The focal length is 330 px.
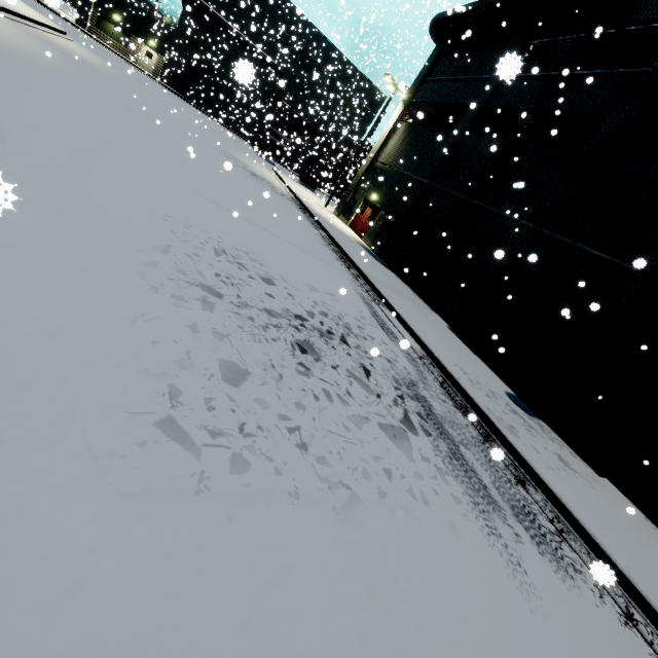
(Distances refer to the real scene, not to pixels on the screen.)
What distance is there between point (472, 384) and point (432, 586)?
20.7 feet

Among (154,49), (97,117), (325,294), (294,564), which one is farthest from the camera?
(154,49)

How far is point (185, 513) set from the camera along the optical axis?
230 cm

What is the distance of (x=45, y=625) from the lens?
1553mm

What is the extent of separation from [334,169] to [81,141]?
154 feet

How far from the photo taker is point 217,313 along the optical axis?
4.68 m

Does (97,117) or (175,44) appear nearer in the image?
(97,117)

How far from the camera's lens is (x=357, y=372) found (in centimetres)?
575

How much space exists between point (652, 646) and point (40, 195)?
32.7 ft

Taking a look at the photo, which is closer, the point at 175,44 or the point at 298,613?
the point at 298,613

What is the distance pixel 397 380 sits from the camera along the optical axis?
6523mm

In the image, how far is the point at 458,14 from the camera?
765 inches

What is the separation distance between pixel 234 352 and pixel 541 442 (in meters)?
7.67

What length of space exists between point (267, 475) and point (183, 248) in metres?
4.42

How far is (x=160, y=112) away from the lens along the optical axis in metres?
18.5

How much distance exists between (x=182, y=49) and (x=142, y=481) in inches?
1977

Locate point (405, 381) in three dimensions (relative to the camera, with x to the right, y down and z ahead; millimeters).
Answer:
(1568, 1084, 6734)

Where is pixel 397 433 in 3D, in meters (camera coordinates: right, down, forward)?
(1.01, 1.54, 4.85)

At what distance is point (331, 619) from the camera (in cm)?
229

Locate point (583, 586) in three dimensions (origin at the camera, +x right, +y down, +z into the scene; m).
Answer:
(3.41, 3.46, 4.41)

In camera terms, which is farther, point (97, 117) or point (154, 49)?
point (154, 49)

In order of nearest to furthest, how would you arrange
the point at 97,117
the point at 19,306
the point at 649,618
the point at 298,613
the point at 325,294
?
the point at 298,613 → the point at 19,306 → the point at 649,618 → the point at 325,294 → the point at 97,117

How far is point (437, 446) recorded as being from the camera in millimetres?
5234
